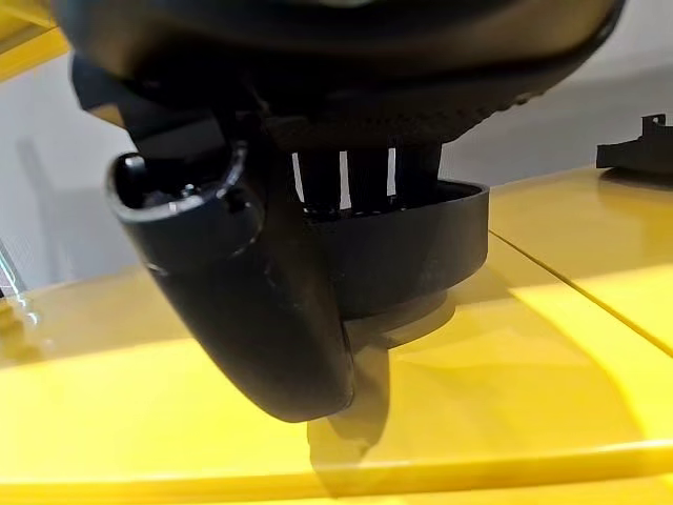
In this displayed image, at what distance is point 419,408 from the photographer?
0.10m

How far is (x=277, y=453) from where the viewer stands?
0.09m

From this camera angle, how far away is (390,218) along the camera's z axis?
0.09 metres

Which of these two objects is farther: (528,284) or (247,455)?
(528,284)

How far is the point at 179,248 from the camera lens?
0.05 m

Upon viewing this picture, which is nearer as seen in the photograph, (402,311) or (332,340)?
(332,340)

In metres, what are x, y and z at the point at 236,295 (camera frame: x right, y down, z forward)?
(-0.016, 0.005, 0.051)

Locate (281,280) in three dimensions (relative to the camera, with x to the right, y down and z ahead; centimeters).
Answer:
(-1.1, 0.4, 6.1)

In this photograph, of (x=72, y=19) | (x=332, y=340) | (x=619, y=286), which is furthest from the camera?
(x=619, y=286)

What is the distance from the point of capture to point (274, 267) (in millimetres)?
58

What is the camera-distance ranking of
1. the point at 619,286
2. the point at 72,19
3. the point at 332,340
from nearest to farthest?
the point at 72,19
the point at 332,340
the point at 619,286

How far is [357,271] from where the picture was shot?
0.09 metres

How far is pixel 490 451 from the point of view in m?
0.08

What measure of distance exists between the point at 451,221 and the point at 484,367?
5.0cm

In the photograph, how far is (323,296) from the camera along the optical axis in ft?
0.24

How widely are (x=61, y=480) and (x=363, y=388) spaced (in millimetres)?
102

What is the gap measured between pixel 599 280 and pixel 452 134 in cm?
9.9

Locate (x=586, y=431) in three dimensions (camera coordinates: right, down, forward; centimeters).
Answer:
(6.3, 4.3, 7.8)

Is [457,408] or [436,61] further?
[457,408]

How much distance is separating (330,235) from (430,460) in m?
0.07

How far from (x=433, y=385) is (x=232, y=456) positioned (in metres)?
0.07

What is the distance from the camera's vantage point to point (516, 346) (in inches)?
4.28

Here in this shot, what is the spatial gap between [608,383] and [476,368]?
0.110 ft
